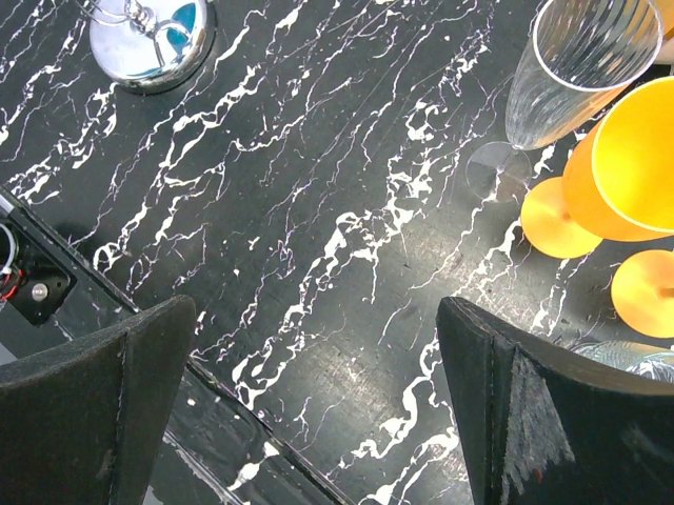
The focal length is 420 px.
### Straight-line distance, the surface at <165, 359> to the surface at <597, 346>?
0.307 m

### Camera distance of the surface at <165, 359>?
0.122 m

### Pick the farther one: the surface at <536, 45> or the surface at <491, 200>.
The surface at <491, 200>

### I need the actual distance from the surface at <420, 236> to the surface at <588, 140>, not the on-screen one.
0.178 m

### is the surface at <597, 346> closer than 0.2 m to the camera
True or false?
False

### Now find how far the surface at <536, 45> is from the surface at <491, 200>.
0.206 m

